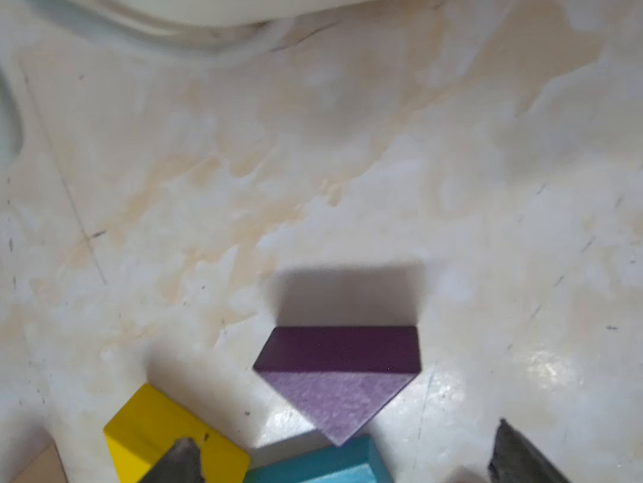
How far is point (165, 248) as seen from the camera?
0.559ft

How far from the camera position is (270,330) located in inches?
6.75

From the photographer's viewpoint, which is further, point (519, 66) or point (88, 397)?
point (88, 397)

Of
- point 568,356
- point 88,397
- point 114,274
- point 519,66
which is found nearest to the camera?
point 519,66

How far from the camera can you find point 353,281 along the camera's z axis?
0.159 metres

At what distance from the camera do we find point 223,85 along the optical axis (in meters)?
0.148

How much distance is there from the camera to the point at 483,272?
148 millimetres

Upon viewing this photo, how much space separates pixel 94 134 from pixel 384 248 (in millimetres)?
121

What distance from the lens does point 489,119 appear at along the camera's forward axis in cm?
13.4

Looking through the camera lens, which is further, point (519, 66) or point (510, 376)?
point (510, 376)

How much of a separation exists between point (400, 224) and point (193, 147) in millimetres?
84

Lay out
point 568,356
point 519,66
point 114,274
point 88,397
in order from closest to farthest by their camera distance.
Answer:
point 519,66 → point 568,356 → point 114,274 → point 88,397

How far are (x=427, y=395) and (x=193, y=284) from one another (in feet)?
0.353

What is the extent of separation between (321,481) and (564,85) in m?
0.167

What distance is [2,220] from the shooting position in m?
0.182

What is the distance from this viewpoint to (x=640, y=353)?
0.145 meters

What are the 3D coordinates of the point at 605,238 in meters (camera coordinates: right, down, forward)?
(0.103, -0.001, 0.137)

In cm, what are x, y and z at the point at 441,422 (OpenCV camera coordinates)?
(5.2, 7.1, 16.8)

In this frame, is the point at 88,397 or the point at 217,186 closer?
the point at 217,186

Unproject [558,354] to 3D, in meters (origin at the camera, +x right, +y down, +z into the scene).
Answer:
(0.093, 0.041, 0.151)

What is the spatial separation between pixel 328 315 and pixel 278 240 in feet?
0.114

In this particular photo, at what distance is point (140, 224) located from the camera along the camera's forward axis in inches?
6.68

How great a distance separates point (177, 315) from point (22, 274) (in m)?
0.073
